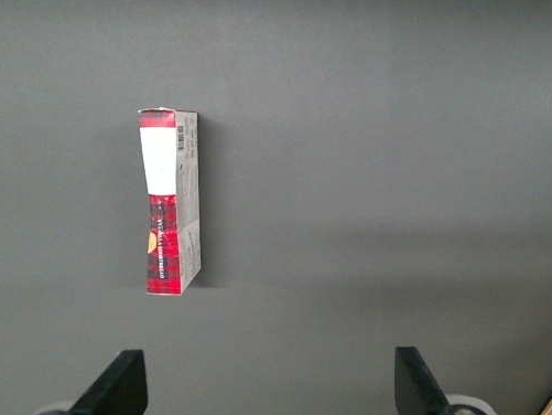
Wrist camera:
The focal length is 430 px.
Question: Which is farther away in this picture, the point at [250, 45] or the point at [73, 348]?
Answer: The point at [73, 348] is more distant.

Question: distance camera the point at [509, 113]
Answer: It's 0.515 m away.

Question: From the camera, how far is the point at [205, 179]?
Answer: The camera is 0.552 m from the point at [205, 179].

